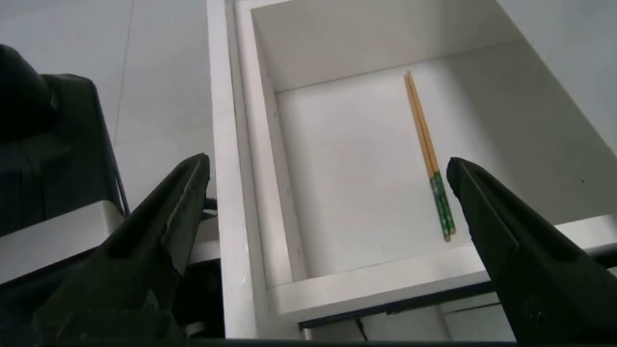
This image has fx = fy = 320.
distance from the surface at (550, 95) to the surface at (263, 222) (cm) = 39.4
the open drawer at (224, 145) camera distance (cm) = 22.4
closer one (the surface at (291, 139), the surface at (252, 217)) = surface at (252, 217)
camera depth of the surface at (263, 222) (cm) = 23.7
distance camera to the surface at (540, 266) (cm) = 7.5
